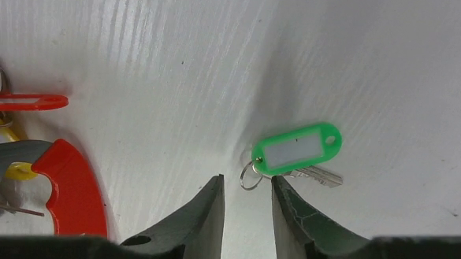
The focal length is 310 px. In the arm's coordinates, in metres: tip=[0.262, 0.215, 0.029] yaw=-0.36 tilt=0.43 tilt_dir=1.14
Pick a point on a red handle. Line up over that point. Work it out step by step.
Red handle: pixel (74, 205)
Spot straight below the gripper: (247, 160)
Offset right in the image ~ -0.092 m
Offset up in the image ~ -0.019 m
Image right, in the arm's axes = (cos(yaw), sin(yaw)) = (cos(-0.36), sin(-0.36)) = (0.936, -0.352)
Image up, in the arm's axes = (-sin(yaw), cos(yaw)) = (0.352, 0.936)
Move = offset right * image right + offset up * image up = -0.092 * (0.936, -0.352) + (-0.019) * (0.352, 0.936) = (-0.093, 0.015) m
Goal = tip + move = (0.262, 0.215) + (-0.093, 0.015) = (0.169, 0.230) m
Distance to move = sqrt((-0.093)**2 + 0.015**2) = 0.094 m
Lined up to begin with (within 0.02 m)? 0.094 >= 0.02, so no
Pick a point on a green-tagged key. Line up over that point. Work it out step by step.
Green-tagged key: pixel (309, 146)
Spot straight below the gripper: (247, 160)
Offset right in the image ~ 0.033 m
Offset up in the image ~ 0.008 m
Image right, in the arm's axes = (cos(yaw), sin(yaw)) = (cos(-0.36), sin(-0.36)) = (0.936, -0.352)
Image up, in the arm's axes = (-sin(yaw), cos(yaw)) = (0.352, 0.936)
Move = offset right * image right + offset up * image up = 0.033 * (0.936, -0.352) + 0.008 * (0.352, 0.936) = (0.034, -0.004) m
Goal = tip + move = (0.262, 0.215) + (0.034, -0.004) = (0.296, 0.211) m
Distance to move = sqrt(0.034**2 + (-0.004)**2) = 0.034 m
Lined up to begin with (within 0.02 m)? 0.034 >= 0.02, so no
